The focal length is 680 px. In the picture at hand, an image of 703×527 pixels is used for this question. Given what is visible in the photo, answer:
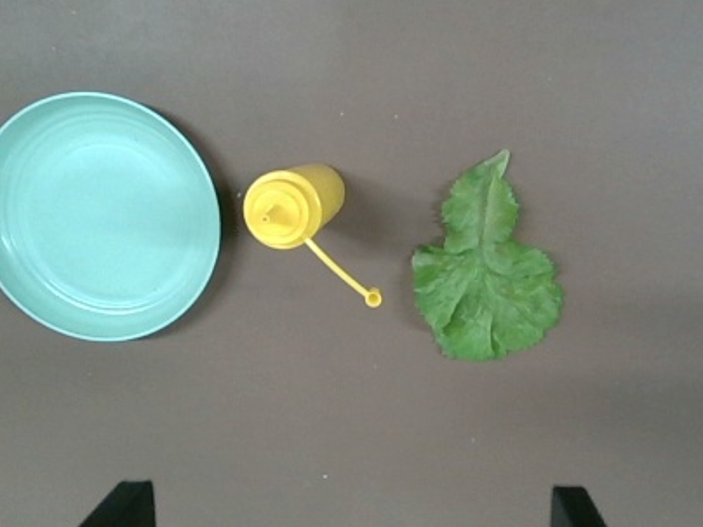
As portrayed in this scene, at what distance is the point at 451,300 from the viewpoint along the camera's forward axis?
0.54 m

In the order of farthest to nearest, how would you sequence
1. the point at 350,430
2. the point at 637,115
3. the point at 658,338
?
the point at 350,430 → the point at 658,338 → the point at 637,115

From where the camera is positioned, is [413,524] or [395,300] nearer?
[395,300]

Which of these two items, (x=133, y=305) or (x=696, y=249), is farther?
(x=133, y=305)

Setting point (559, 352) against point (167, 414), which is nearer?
point (559, 352)

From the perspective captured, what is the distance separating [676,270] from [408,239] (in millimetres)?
220

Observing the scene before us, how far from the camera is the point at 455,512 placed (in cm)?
59.3

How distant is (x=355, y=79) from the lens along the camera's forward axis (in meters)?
0.53

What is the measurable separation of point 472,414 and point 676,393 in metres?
0.17

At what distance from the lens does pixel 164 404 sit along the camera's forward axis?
23.64 inches

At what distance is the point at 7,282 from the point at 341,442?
30.6 cm

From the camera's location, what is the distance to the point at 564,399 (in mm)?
560

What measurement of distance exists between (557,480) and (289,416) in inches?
9.45

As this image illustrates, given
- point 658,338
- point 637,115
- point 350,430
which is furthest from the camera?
point 350,430

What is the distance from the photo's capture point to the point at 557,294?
539 millimetres

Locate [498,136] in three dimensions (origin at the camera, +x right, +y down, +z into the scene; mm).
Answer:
(116, -100, 523)

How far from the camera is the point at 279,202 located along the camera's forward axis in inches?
15.67

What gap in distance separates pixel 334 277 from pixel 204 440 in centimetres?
19.0

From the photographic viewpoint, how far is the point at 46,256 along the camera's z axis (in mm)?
575

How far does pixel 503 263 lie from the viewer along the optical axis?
0.53 metres

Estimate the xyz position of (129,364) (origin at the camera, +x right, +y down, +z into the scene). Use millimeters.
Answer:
(-190, 87, 596)

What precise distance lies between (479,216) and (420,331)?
0.358ft

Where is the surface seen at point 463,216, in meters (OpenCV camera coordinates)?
(0.090, -0.037, 0.530)
